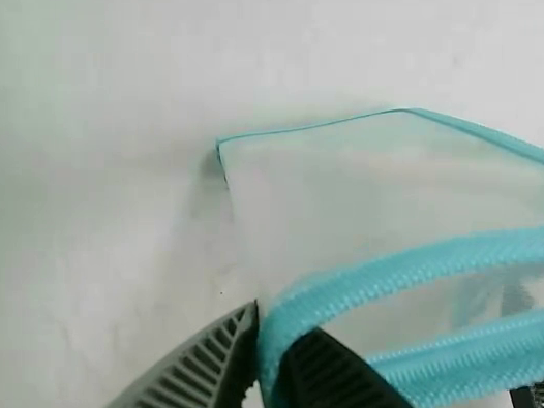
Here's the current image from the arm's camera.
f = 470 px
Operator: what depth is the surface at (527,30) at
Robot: Maybe 27.2 centimeters.
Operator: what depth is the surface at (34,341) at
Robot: Maybe 26.8 centimeters.
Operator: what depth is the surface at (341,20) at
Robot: Maybe 26.5 centimeters.
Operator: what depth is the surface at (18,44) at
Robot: Maybe 25.6 centimeters.
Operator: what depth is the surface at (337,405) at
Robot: Maybe 8.9 centimeters.
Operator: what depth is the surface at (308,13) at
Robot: Maybe 26.4 centimeters.
